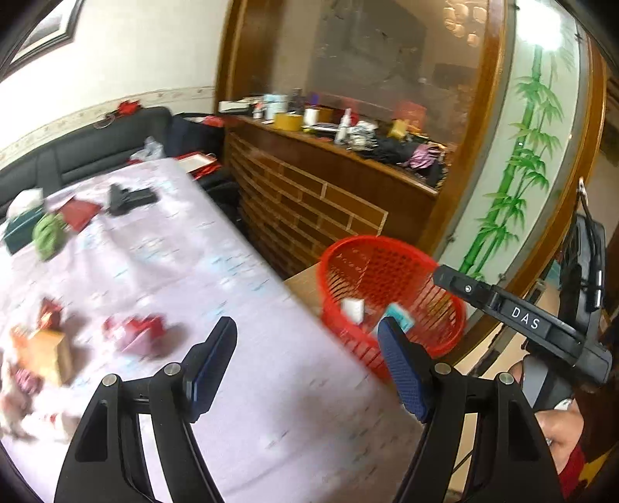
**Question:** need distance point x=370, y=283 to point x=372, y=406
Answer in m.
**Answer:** 0.230 metres

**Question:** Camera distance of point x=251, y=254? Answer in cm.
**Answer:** 33.8 centimetres

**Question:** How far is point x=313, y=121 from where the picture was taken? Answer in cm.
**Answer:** 75.2 centimetres

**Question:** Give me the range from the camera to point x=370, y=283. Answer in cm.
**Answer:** 39.4 centimetres

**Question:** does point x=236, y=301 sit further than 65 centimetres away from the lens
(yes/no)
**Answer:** no

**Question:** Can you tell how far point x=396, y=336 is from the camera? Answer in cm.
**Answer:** 9.3 centimetres

